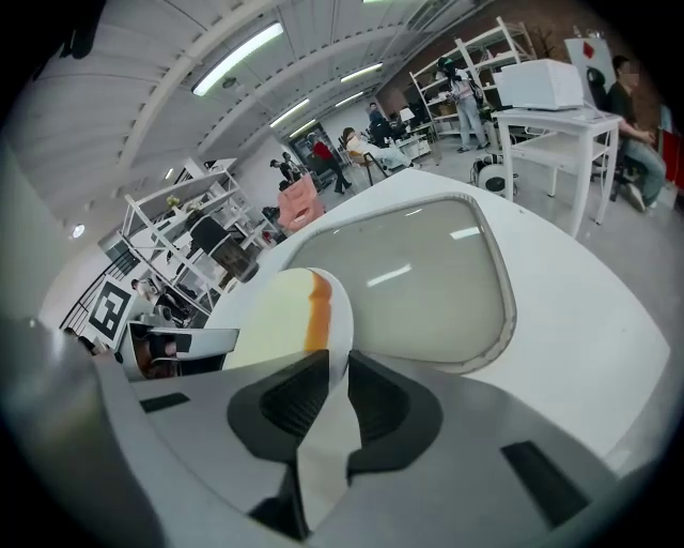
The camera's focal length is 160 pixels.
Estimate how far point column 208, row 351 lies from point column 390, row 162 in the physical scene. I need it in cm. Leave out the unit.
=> 357.0
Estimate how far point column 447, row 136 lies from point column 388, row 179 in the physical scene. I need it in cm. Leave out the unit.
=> 483.7
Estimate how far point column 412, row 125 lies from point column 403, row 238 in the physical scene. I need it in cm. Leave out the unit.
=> 306.1
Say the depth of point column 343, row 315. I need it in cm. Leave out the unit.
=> 11.9
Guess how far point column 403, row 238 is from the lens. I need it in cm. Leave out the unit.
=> 22.1
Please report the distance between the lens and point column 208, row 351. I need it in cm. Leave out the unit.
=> 12.1
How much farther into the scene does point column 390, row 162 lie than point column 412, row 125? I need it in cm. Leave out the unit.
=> 76.7
